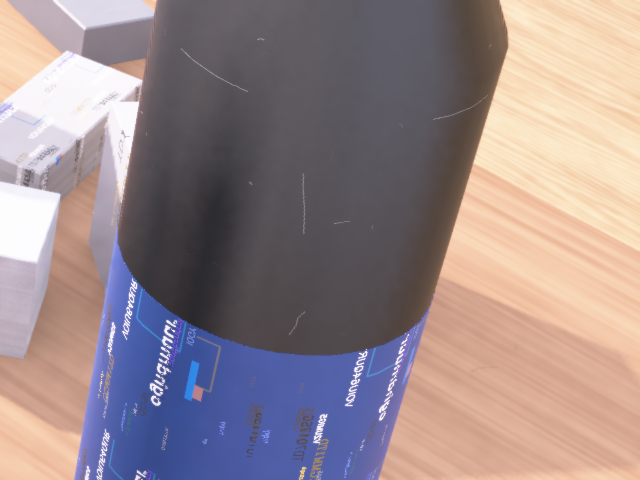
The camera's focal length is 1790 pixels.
Question: Give me the depth of the box @ (60, 123). In cm, please.
Answer: about 75.5 cm

Question: Give me the depth of the spot at pixel (513, 14). In cm, please.
Answer: about 295.8 cm

Question: Give me the depth of the spot at pixel (482, 180). In cm, please.
Answer: about 84.1 cm

Question: Give me the depth of the spot at pixel (570, 407). In cm, please.
Answer: about 71.3 cm

Question: Give me the depth of the spot at pixel (402, 406). In cm, please.
Answer: about 69.2 cm

Question: Give me the depth of the spot at pixel (270, 424). In cm, please.
Answer: about 46.6 cm

